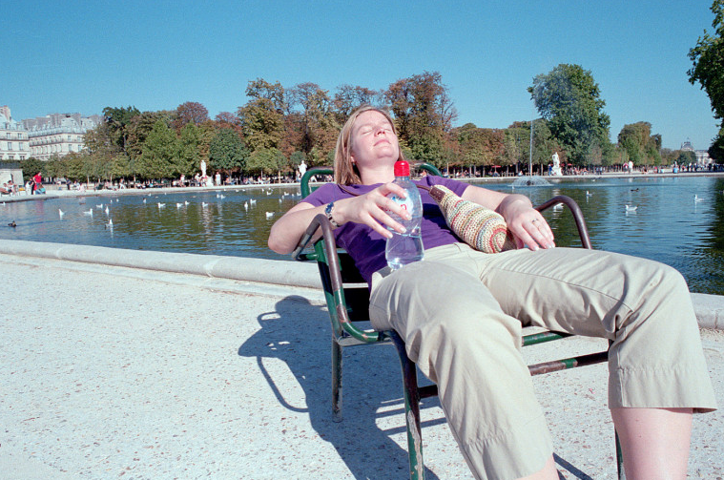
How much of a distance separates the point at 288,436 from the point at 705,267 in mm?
7421

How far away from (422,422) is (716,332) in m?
1.99

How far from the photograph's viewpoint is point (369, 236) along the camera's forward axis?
226 cm

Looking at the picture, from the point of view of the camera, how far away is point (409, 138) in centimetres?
5917

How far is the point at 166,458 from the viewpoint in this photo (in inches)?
86.9

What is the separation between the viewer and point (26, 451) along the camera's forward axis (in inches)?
90.9

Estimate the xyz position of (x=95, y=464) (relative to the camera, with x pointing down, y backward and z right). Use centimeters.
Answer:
(87, -219, -104)

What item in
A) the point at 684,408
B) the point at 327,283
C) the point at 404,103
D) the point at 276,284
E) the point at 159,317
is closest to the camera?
the point at 684,408

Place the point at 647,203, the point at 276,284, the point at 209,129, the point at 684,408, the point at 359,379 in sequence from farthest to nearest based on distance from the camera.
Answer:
the point at 209,129, the point at 647,203, the point at 276,284, the point at 359,379, the point at 684,408

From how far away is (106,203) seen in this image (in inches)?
1361

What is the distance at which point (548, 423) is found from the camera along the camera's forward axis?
2.37 m

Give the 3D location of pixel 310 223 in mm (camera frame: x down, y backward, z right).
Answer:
(-60, -2045, -188)

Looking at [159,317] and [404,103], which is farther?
[404,103]

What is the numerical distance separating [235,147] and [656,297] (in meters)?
65.2

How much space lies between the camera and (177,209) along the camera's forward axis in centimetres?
2631

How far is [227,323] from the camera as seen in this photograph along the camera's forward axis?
418cm

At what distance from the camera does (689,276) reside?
713 centimetres

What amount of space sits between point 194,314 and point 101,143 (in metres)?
85.8

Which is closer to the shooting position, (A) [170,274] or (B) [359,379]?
(B) [359,379]

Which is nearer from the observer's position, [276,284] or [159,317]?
[159,317]

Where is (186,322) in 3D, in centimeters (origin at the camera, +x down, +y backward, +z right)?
(62, -425, -133)

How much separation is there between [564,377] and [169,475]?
6.41 feet

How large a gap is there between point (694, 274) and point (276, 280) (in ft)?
18.4
